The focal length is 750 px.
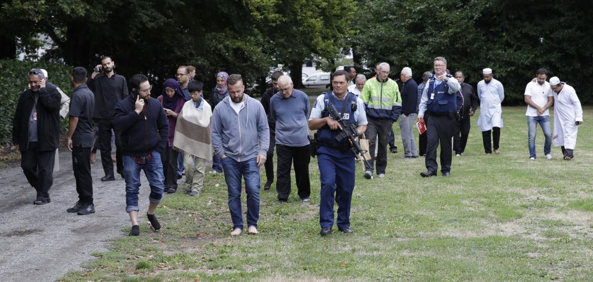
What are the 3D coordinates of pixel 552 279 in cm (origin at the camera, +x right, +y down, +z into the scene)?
(209, 114, 612)

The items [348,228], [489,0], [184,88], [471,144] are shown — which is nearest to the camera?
[348,228]

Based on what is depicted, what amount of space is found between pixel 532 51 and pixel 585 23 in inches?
95.1

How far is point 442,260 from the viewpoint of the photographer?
675cm

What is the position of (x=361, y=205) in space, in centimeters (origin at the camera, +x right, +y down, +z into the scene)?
(88, 86, 1001)

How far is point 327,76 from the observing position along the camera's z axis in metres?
56.8

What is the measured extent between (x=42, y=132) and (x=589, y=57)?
28.0 metres

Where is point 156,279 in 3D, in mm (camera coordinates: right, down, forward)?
(-1170, 1160, 6238)

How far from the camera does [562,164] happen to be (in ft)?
45.8

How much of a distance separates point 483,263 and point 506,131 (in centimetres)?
1579

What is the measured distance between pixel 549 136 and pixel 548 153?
1.33 feet

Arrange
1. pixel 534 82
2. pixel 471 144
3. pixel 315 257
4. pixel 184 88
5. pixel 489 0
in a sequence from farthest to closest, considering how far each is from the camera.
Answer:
pixel 489 0 → pixel 471 144 → pixel 534 82 → pixel 184 88 → pixel 315 257

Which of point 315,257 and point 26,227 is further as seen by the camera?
point 26,227

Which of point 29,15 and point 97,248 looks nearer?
point 97,248

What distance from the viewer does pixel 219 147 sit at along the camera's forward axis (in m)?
8.18

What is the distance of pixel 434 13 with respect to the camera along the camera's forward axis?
3434 cm

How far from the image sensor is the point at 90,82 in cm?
1252

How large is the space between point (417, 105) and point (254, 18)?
29.5ft

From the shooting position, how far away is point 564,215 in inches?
351

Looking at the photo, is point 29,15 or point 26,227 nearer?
point 26,227

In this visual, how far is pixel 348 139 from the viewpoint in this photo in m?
7.93

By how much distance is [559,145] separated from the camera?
48.0 feet

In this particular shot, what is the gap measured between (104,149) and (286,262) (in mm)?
5980
